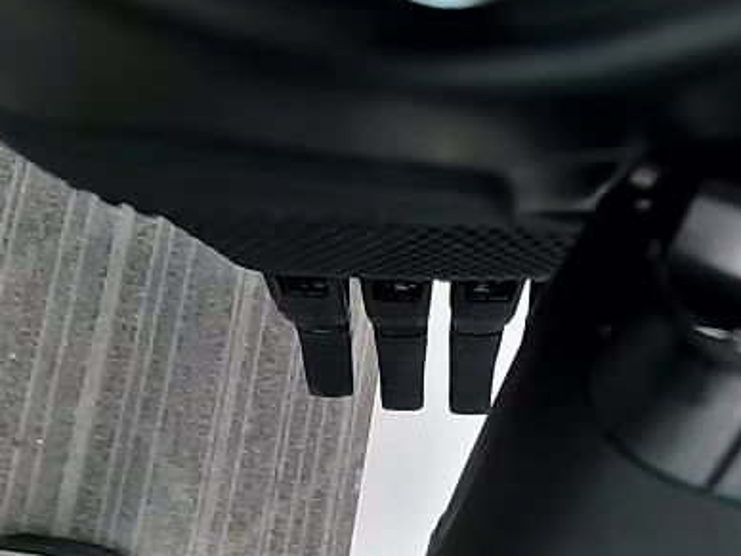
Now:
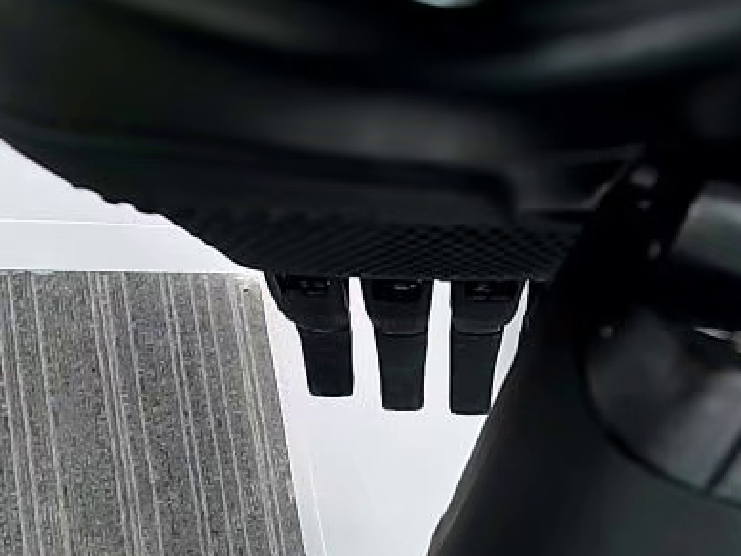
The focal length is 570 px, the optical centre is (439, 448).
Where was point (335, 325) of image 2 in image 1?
on the gripper
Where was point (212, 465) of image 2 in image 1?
[299, 433]
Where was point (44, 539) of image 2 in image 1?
[132, 453]
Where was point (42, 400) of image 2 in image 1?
[172, 322]
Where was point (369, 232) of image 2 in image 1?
on the gripper
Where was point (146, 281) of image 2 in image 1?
hidden
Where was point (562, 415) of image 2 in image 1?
on the gripper
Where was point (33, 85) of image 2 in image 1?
on the gripper
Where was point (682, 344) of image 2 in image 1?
on the gripper
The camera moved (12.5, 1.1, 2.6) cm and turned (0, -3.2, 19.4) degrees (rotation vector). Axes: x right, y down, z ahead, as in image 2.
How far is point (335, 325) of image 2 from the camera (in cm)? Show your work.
Match in image 1: it moves with the camera, so can't triangulate
Depth by eye ≈ 12.7 cm
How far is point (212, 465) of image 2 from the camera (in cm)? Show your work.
Match in image 1: (299, 433)
Lens distortion: small
With the camera's turn undone = (299, 433) rotated by (0, 3.2, -19.4) degrees = (335, 475)
Shift in x = 335 − 212 = 123 px
Pixels from centre = 335 − 439 = -104 px
Depth = (focal length × move right − pixels from centre × move ahead) ÷ shift = (570 × 12.5 − (-104) × 2.6) ÷ 123 = (7125 − (-270.4)) ÷ 123 = 7395.4 ÷ 123 = 60.1 cm
